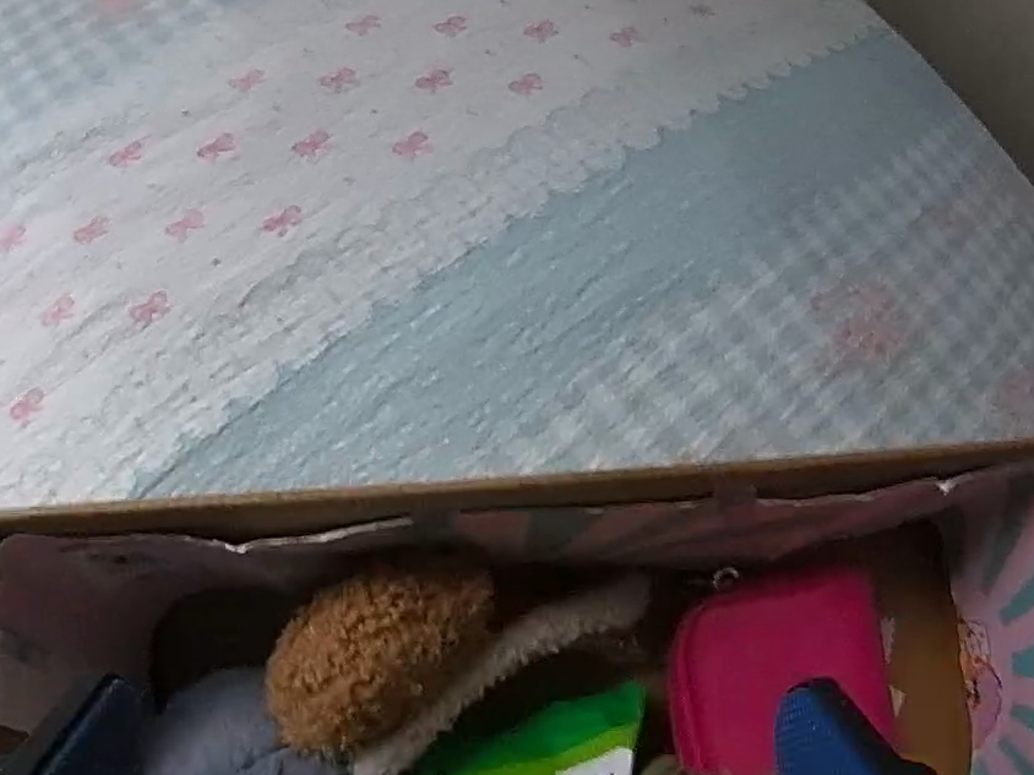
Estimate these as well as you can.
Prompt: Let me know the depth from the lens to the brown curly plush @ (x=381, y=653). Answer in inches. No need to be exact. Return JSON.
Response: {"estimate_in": 7}

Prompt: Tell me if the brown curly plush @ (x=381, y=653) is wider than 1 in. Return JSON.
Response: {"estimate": true}

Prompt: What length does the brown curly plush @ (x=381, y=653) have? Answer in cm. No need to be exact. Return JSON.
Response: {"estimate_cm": 7}

